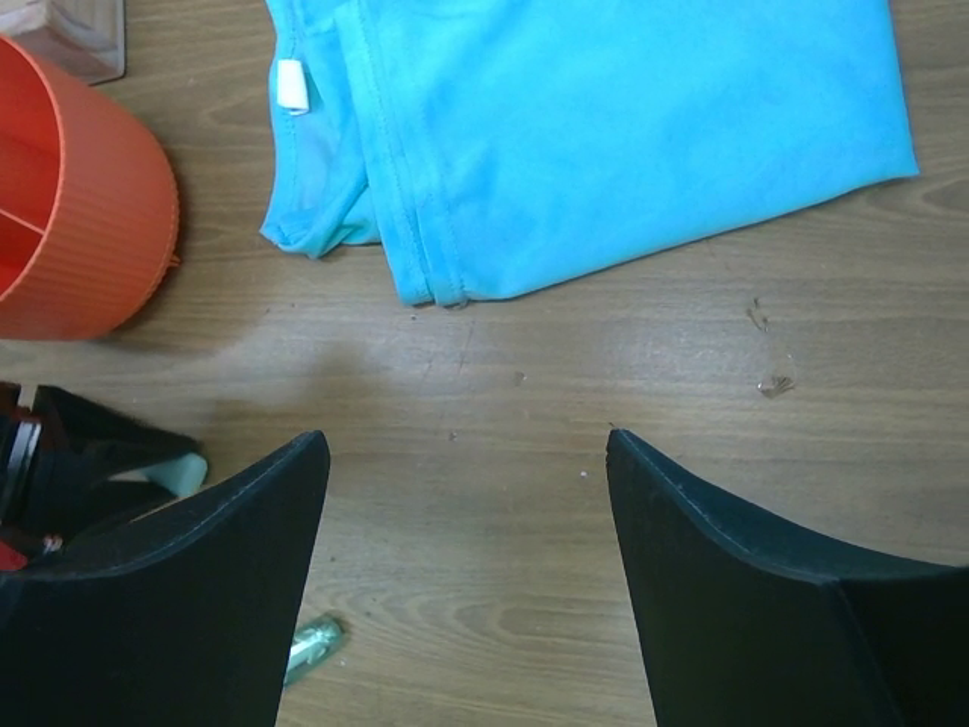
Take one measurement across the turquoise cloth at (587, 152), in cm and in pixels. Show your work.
Real size ≈ 32.6 cm
Endpoints: (276, 152), (913, 152)
Size in the image = 913 - 276 = 637 px
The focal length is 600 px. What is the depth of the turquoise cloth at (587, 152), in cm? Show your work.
Distance from the camera = focal length * real size / size in the image = 600 * 32.6 / 637 = 30.7 cm
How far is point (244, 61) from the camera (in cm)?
35.8
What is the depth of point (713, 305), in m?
0.292
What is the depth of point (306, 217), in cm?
33.2
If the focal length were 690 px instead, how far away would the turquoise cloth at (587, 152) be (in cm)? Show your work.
Distance from the camera = focal length * real size / size in the image = 690 * 32.6 / 637 = 35.3 cm
